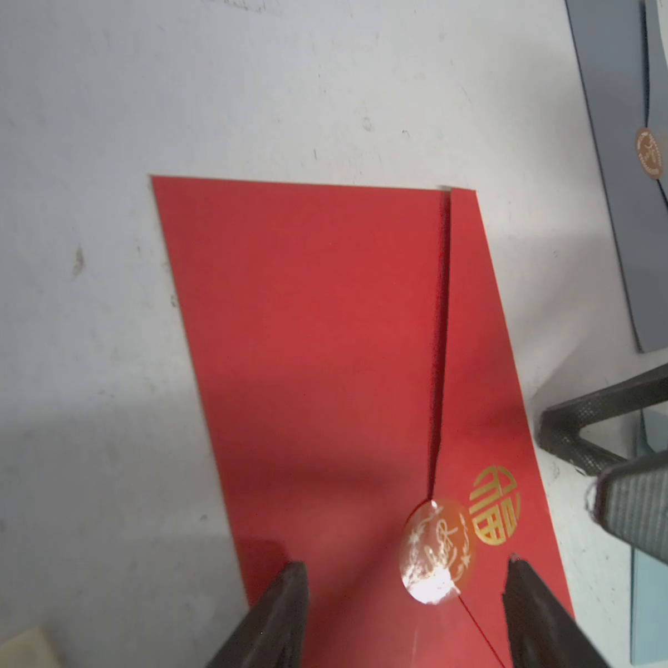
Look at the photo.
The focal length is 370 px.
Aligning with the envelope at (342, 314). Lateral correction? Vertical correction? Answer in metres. left: 0.014 meters, up: 0.046 meters
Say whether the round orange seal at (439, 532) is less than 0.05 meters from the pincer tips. yep
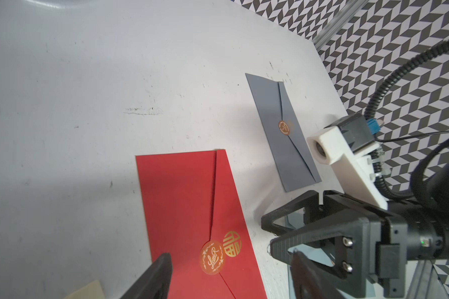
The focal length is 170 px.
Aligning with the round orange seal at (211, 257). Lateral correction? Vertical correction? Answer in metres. left: 0.013 meters, down: 0.083 meters
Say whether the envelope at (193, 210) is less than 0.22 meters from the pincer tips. yep
